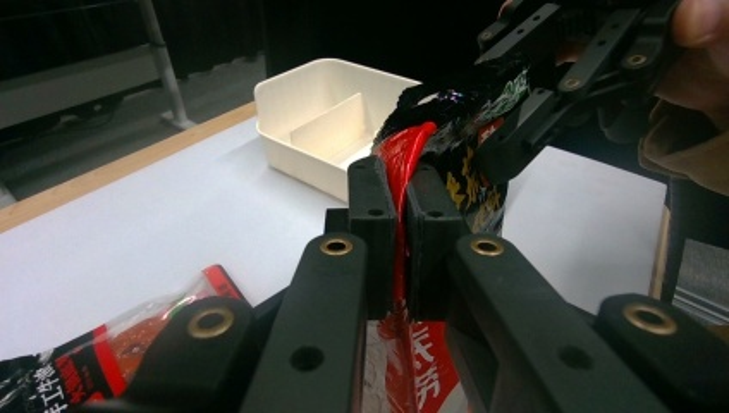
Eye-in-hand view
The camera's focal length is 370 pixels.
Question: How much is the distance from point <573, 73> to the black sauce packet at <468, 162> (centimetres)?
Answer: They're about 6.0 cm apart.

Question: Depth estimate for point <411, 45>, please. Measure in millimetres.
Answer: Point <411, 45> sits about 1096 mm away.

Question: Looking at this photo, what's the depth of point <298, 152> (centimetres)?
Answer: It's about 38.0 cm away.

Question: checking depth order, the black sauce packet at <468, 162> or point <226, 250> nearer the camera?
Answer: The black sauce packet at <468, 162>, I think.

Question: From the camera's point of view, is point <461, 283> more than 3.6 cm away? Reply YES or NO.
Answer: YES.

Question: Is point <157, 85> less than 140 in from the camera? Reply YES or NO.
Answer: YES.

